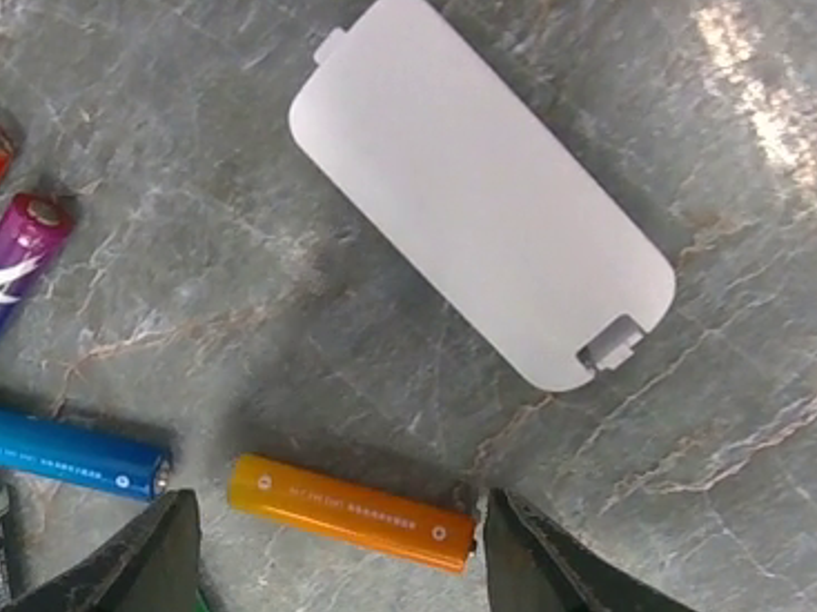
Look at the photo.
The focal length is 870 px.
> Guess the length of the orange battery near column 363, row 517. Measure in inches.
1.7
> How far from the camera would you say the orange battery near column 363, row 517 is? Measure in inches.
6.0
